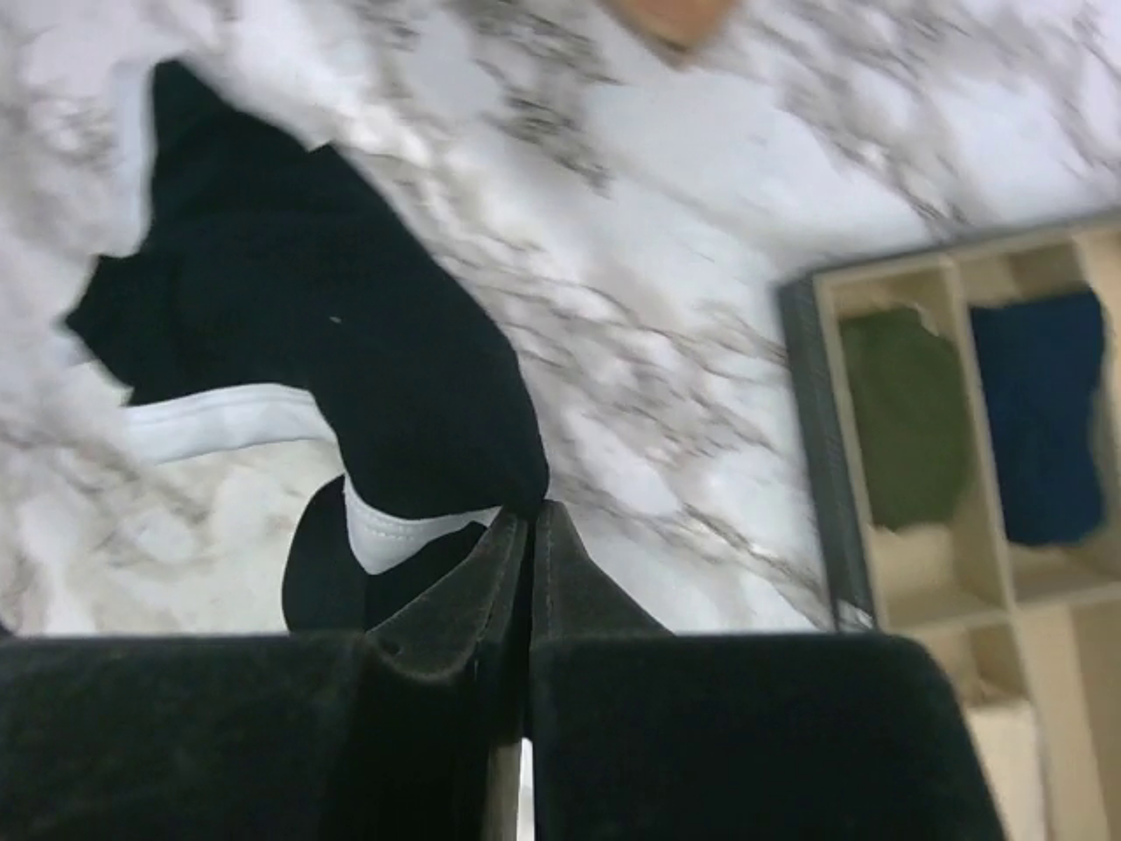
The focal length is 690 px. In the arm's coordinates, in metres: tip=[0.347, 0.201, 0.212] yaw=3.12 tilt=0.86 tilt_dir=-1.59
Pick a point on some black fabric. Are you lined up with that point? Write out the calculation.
Black fabric: at (274, 272)
Spot straight below the gripper: (551, 457)
Offset right in the picture ≈ -0.124 m
Offset up in the picture ≈ 0.086 m
Picture right, in the arm's axes = (cos(yaw), sin(yaw)) = (cos(3.12), sin(3.12)) = (-1.000, 0.022)
Picture up, in the arm's axes = (-sin(yaw), cos(yaw)) = (-0.022, -1.000)
Move = offset right * picture right + offset up * picture up = -0.124 * (-1.000, 0.022) + 0.086 * (-0.022, -1.000) = (0.122, -0.089) m
Goal = tip + move = (0.347, 0.201) + (0.122, -0.089) = (0.469, 0.112) m
Length of the move = sqrt(0.122^2 + (-0.089)^2) = 0.151 m
Lined up (within 0.02 m)? 0.151 >= 0.02, so no
